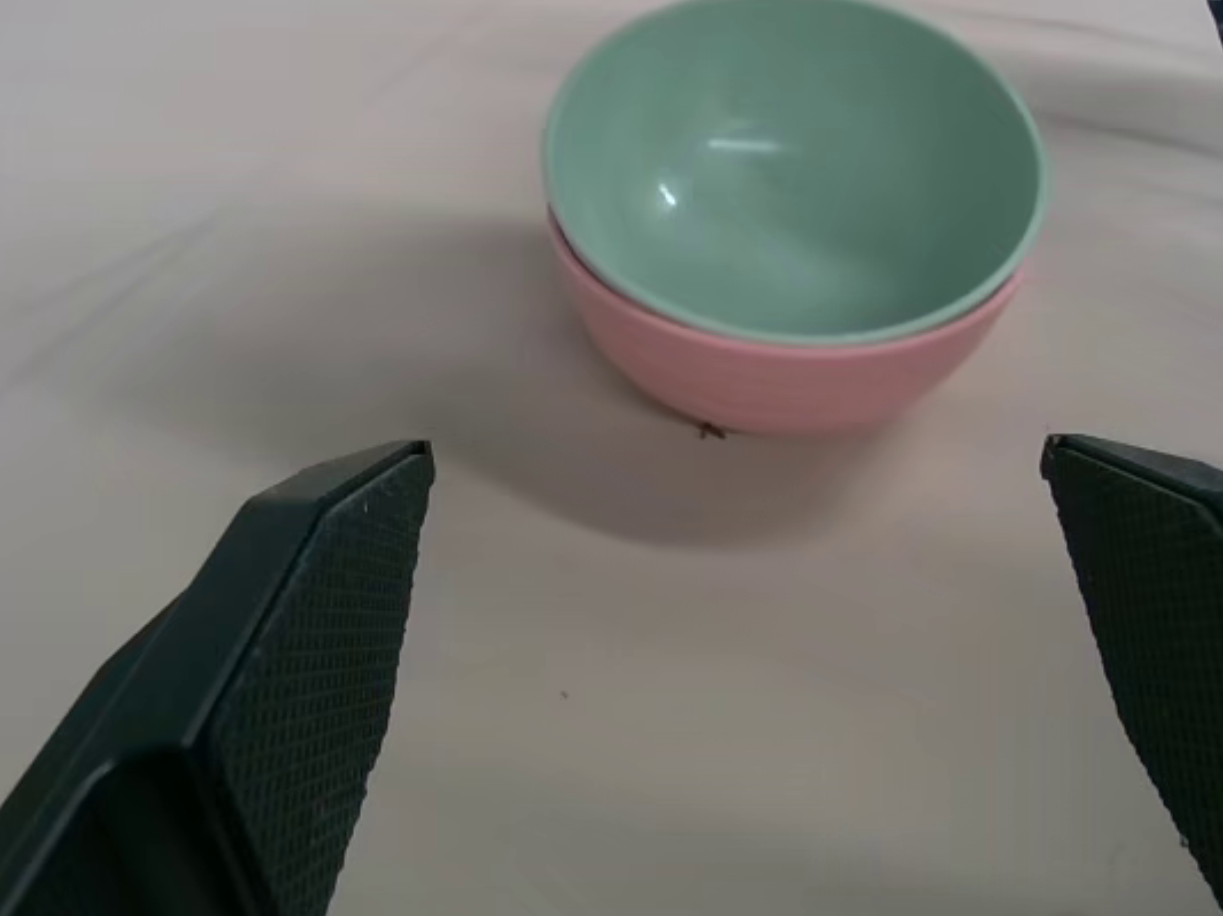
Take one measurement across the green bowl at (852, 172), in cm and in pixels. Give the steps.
Actual size ≈ 12.9 cm
Endpoints: (544, 144), (1044, 190)
Size in the image = sqrt((1044 - 544)^2 + (190 - 144)^2) = 502 px
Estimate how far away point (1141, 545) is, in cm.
8.4
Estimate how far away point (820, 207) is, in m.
0.29
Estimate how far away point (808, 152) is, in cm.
29.3
